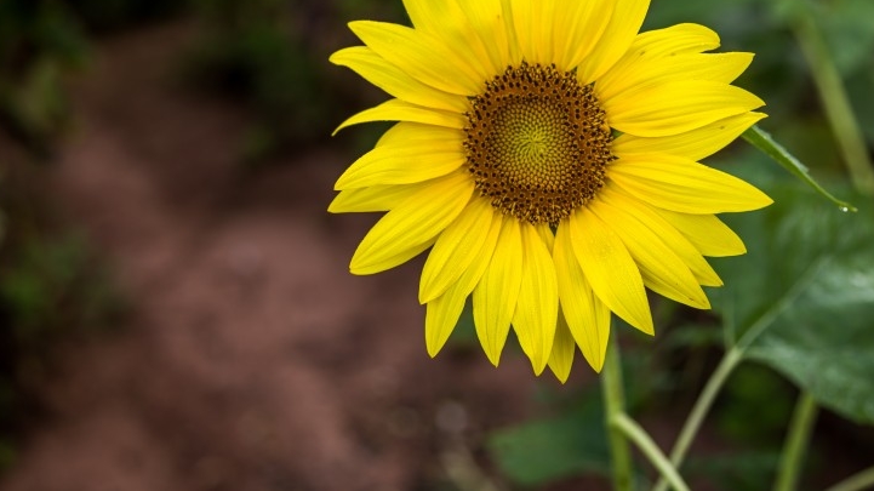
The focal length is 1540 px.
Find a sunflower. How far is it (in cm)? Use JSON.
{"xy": [547, 144], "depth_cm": 48.9}
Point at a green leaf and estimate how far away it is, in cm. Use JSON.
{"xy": [822, 306], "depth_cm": 57.0}
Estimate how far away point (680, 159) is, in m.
0.454
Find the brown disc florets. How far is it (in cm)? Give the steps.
Pixel: (537, 143)
Edge pixels: (523, 62), (553, 226)
Apparent span = √((553 - 523)² + (226 - 62)²) = 167 px
Real span ≈ 5.2 cm
Distance from the camera = focal length · real span / apparent span = 1540 · 5.2 / 167 = 48.0 cm
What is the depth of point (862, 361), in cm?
55.5
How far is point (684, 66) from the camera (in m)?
0.447
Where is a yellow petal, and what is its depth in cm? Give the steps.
Pixel: (684, 186)
Edge pixels: (606, 170), (772, 203)
Apparent span = √((772 - 606)² + (203 - 170)²) = 169 px
Real span ≈ 5.0 cm
Distance from the camera = focal length · real span / apparent span = 1540 · 5.0 / 169 = 45.6 cm
